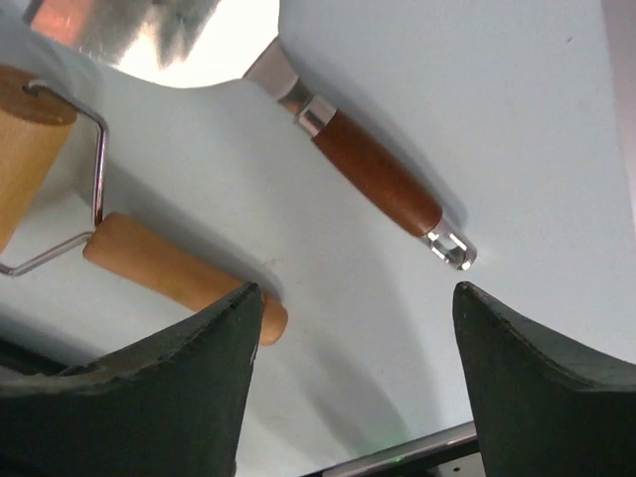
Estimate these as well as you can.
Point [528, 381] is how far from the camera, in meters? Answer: roughly 0.080 meters
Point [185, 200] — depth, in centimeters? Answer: roughly 24.2 centimeters
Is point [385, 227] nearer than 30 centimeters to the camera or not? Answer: yes
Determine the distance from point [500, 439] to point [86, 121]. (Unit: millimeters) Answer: roughly 226 millimeters
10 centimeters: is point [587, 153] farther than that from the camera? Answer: yes
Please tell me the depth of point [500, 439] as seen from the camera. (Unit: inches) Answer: roughly 3.8 inches
